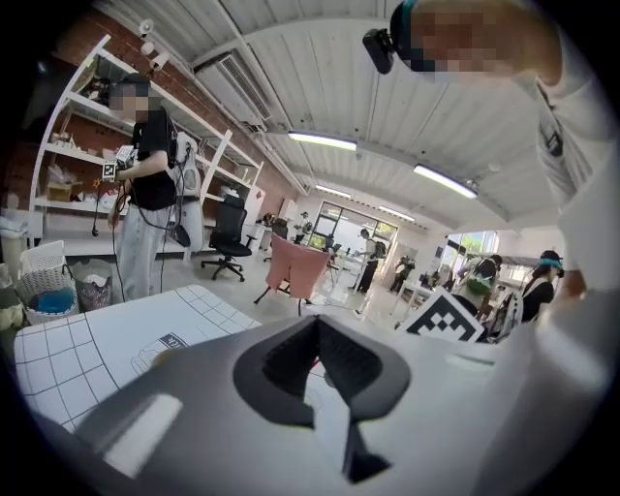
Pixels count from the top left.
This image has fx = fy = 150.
[request] The spot at pixel (232, 279) — depth?
[reply] ~1.9 m
[request] the depth at the spot at pixel (345, 306)?
[reply] ~2.4 m
[request] What's the z-distance of the spot at pixel (352, 216) from the camera?
[reply] ~4.5 m
[request] I'm wondering how far the spot at pixel (232, 279) is from the spot at pixel (308, 173).
[reply] ~3.7 m
[request] Is the spot at pixel (260, 186) more remote from the camera than the spot at pixel (298, 178)?
[reply] no
